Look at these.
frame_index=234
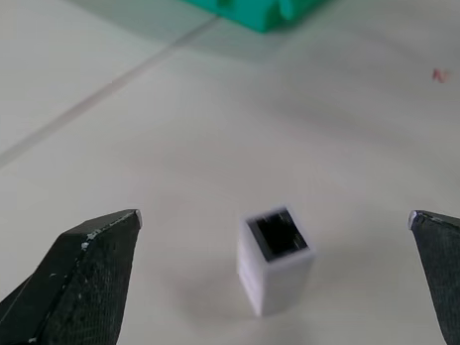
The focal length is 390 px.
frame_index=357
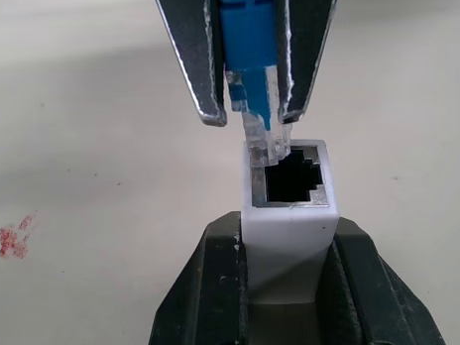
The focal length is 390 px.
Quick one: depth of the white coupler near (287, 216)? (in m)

0.071

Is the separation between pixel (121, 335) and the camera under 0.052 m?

no

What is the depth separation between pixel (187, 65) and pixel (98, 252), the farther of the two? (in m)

0.038

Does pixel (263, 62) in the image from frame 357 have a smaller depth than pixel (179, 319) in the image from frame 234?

yes

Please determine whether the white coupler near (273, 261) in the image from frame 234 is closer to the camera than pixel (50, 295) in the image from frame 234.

no

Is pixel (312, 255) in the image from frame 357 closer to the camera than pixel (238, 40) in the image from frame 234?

yes

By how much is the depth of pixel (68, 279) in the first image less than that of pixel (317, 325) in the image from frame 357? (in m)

0.022

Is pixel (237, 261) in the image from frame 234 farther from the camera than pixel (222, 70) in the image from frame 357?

yes

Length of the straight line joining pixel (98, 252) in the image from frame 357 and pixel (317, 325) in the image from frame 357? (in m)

0.059

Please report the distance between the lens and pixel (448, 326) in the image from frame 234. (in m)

0.081

